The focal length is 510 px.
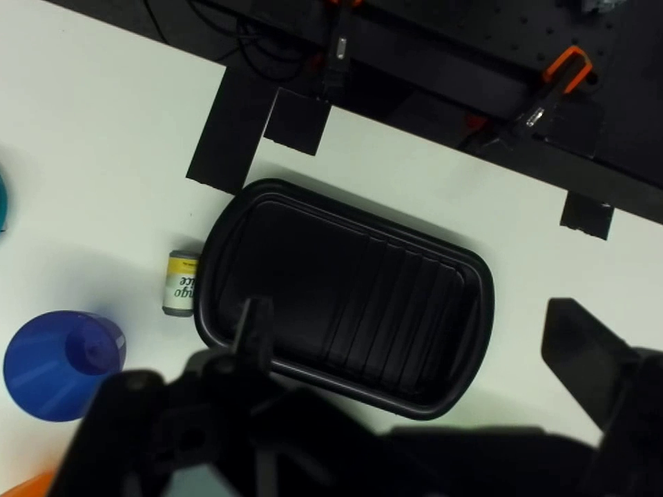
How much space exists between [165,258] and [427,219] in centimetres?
24.2

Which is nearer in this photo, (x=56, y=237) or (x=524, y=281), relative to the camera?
(x=56, y=237)

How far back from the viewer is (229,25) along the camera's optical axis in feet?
1.595

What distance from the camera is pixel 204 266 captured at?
42.4cm

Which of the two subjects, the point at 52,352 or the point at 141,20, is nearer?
the point at 52,352

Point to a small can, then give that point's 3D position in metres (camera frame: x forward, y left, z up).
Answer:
(181,283), at (0.423, 0.127, -0.030)

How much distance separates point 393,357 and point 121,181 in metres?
0.291

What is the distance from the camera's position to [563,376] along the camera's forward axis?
15.1 centimetres

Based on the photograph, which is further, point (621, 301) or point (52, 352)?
point (621, 301)

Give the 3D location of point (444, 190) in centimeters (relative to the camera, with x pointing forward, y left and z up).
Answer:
(47.8, -10.5, 5.5)

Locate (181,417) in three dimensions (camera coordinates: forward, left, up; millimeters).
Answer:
(110, 33, -37)

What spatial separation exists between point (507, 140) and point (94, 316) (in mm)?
364

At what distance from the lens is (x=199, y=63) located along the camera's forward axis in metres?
0.450

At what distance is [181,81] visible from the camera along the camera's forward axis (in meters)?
0.448

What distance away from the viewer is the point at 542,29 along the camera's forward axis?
17.97 inches

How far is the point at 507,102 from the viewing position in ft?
1.509

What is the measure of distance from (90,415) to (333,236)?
14.60 inches

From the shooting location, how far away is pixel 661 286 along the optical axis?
50.3cm
